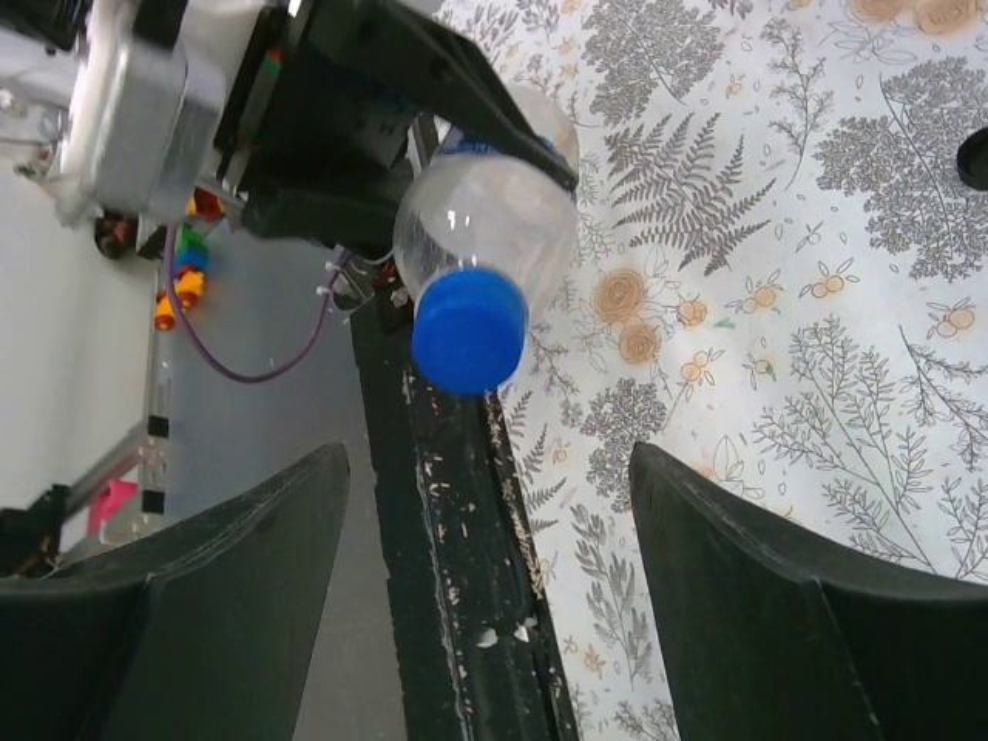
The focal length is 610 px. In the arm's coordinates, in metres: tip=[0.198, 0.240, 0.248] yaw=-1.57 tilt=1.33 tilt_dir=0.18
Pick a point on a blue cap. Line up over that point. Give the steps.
Blue cap: pixel (471, 317)
Where the gripper would land: (752, 550)
Gap right in the image: about 0.002 m
Gap up in the image: about 0.033 m
Image right, in the arm's axes = (cos(yaw), sin(yaw)) = (cos(-1.57), sin(-1.57)) = (0.001, -1.000)
Image up, in the arm's axes = (-sin(yaw), cos(yaw)) = (1.000, 0.001)
Move = gap right * image right + gap up * image up = 0.002 * (0.001, -1.000) + 0.033 * (1.000, 0.001) = (0.033, -0.002) m
New position = tip + move = (0.198, 0.240) + (0.033, -0.002) = (0.231, 0.238) m
Length of the move = sqrt(0.033^2 + (-0.002)^2) = 0.033 m
Already lined up (within 0.02 m)? 0.033 >= 0.02, so no
